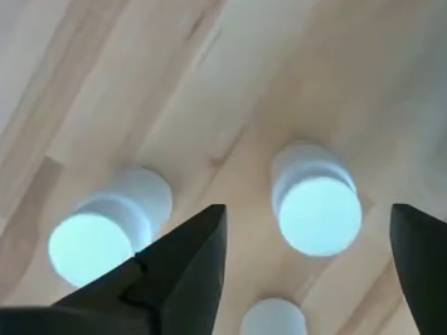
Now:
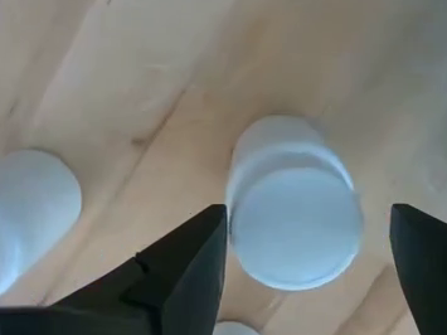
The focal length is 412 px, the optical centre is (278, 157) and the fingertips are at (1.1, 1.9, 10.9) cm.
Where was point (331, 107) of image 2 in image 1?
[347, 135]
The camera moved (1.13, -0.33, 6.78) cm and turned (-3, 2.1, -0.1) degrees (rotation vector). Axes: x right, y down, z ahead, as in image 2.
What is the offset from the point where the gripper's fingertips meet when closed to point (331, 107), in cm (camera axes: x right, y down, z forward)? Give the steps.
Match in image 1: (347, 135)
Lens distortion: small
Corrected for the turn = (347, 135) rotated by (3, -2.1, 0.1) degrees = (332, 114)
Parallax in y = 114 − 107 = 7 px, too small to triangulate
Depth by eye ≈ 16.8 cm
Right of the camera = (x − centre x) × depth ÷ focal length = (331 − 278) × 16.8 ÷ 412 = 2.2 cm
Down from the camera = (y − centre y) × depth ÷ focal length = (107 − 157) × 16.8 ÷ 412 = -2.0 cm
Offset = (right, down, depth) − fingertips = (2.2, -2.0, 16.8) − (1.1, 1.9, 10.9) = (1.1, -3.9, 5.9) cm
Is that point where the fingertips would close? no
